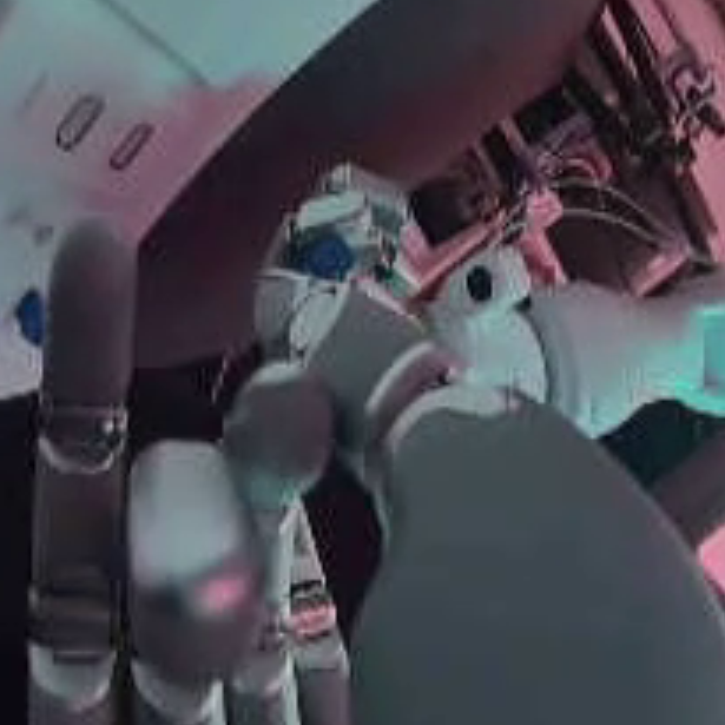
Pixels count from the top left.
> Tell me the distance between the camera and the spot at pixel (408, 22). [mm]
roughly 309 millimetres
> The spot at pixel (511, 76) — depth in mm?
roughly 516 millimetres
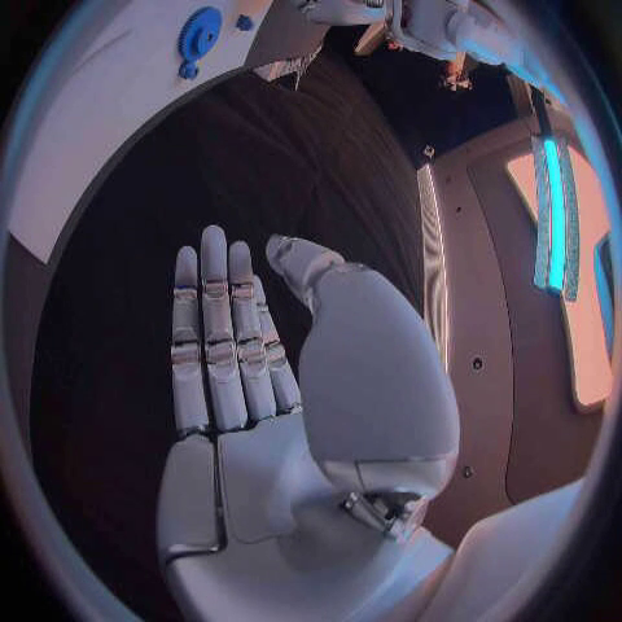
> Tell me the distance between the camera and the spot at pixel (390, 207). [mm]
roughly 1096 millimetres
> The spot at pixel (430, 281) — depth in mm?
roughly 1305 millimetres
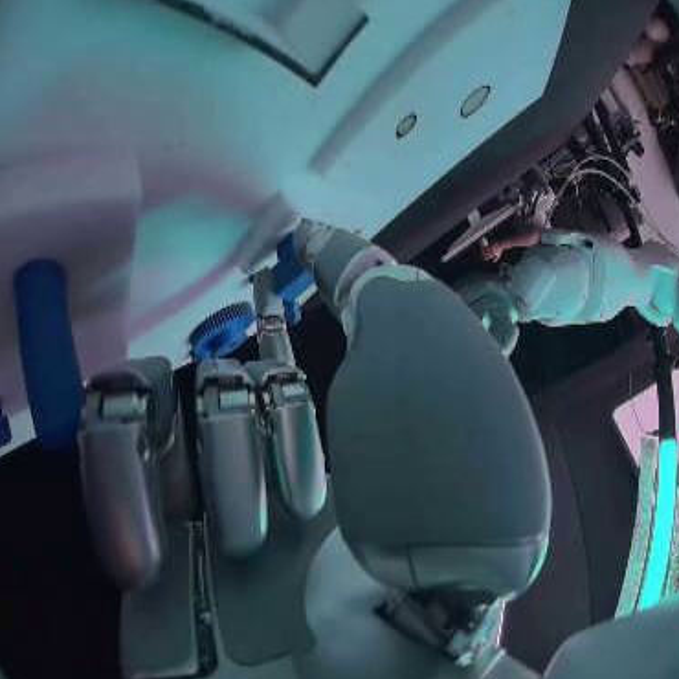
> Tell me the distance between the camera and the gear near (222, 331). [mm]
roughly 190 millimetres
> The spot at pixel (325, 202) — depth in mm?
roughly 137 millimetres
